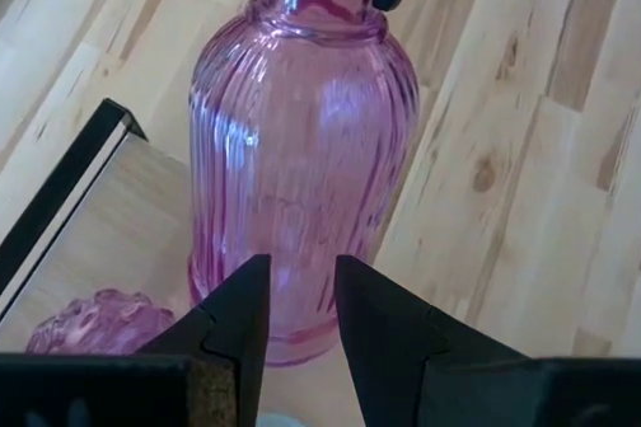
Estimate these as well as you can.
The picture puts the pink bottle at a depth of 3.7 in.
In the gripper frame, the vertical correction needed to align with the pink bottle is 1.9 in up.
